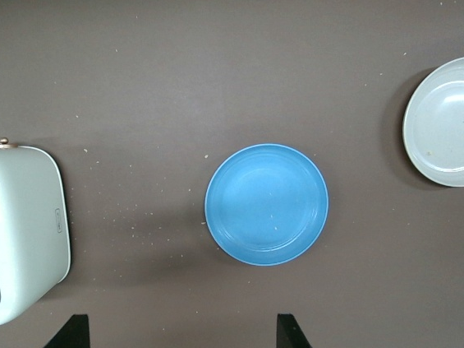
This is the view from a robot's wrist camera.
Q1. For someone facing the lens head-on, which arm, left or right, could reach the toaster without crossing their body?
A1. right

Q2. Which side edge, right or left, could the toaster reach only after the longer sideways trip?
A2. right

